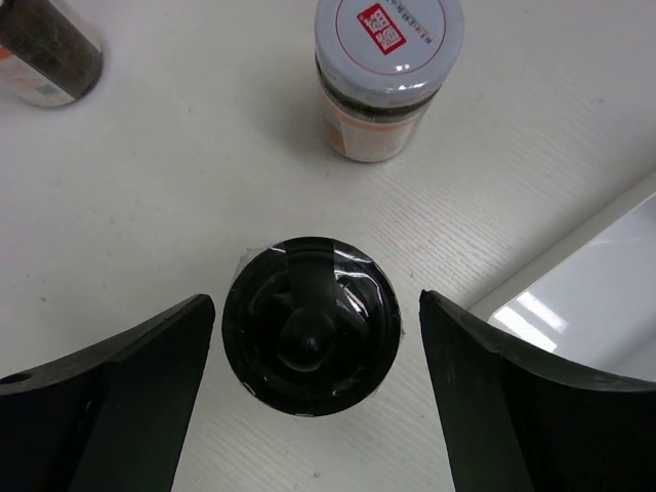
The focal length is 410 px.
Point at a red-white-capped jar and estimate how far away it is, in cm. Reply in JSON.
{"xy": [385, 51], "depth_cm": 15.9}
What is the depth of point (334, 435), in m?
0.238
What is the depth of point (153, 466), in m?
0.099
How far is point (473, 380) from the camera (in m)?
0.094
